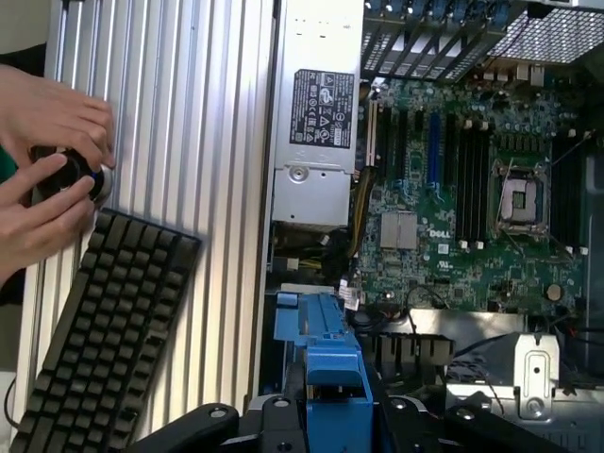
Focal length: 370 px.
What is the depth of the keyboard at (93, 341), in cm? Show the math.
Real size ~ 12.1 cm
Endpoints: (57, 328), (156, 364)
Apparent size = sqrt((156 - 57)**2 + (364 - 328)**2) = 105 px
Distance = focal length * real size / apparent size = 370 * 12.1 / 105 = 42.6 cm
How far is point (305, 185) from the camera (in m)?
0.306
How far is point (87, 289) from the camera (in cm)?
42.6
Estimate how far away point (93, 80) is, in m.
0.471
